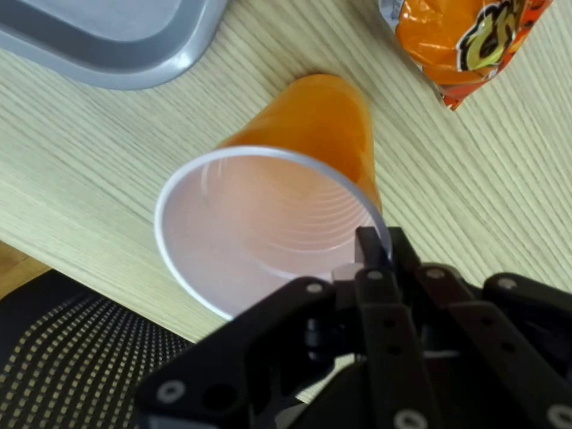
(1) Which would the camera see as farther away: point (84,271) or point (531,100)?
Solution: My answer is point (84,271).
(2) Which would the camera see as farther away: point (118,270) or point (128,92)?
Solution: My answer is point (118,270).
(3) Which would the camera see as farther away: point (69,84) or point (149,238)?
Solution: My answer is point (149,238).
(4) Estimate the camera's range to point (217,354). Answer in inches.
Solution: About 3.7 inches from the camera.
